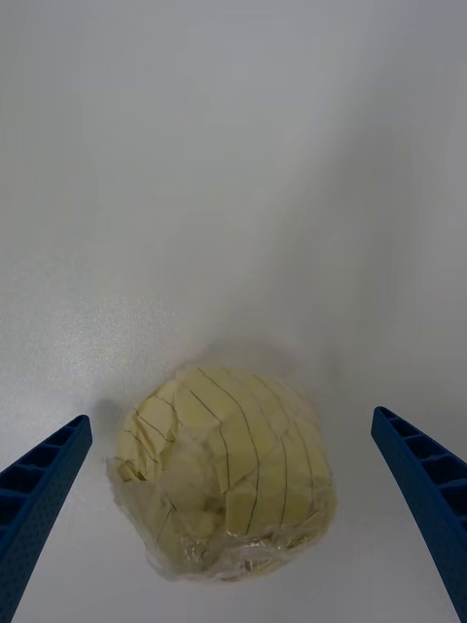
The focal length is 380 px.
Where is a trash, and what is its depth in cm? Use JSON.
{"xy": [228, 466], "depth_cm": 9.6}
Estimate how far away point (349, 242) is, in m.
0.15
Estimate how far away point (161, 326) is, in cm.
15.0
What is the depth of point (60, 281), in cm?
14.7
